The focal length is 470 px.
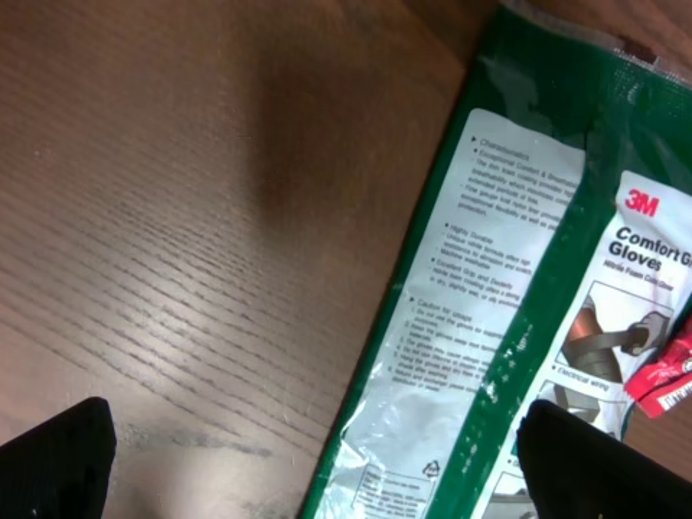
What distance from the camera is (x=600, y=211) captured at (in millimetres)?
197

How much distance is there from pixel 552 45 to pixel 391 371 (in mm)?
147

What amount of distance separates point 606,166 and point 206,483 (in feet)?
0.734

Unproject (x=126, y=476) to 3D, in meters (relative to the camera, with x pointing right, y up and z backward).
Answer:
(-0.102, -0.101, -0.210)

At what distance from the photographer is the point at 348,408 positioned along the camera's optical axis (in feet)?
0.679

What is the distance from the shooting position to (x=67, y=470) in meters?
0.076

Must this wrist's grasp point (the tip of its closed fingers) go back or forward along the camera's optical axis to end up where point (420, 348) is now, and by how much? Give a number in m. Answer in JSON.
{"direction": "forward", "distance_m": 0.107}

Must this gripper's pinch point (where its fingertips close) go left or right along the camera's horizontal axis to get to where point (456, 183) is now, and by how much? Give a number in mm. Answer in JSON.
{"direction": "right", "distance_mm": 51}

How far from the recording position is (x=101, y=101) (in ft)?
0.577

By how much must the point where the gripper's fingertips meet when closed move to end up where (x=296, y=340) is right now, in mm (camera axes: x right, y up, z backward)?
(-15, -2, -111)

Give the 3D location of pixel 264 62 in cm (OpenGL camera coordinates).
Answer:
(-3.2, 7.7, -18.1)

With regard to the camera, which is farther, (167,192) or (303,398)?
(303,398)

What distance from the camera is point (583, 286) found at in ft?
0.661

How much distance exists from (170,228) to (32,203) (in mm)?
56

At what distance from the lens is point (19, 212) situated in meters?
0.180

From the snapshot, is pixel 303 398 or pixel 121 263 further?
pixel 303 398

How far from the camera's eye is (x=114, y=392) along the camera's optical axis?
201mm

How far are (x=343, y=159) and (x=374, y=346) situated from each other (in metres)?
0.080

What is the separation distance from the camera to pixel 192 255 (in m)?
0.193

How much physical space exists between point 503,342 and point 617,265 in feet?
0.185

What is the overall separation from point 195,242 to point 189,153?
1.43 inches

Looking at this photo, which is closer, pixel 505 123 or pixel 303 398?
pixel 505 123

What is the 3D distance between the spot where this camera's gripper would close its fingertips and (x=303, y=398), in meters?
0.121

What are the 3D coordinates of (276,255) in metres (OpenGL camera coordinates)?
(-0.030, 0.002, -0.197)

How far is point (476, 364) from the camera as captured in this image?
206 mm
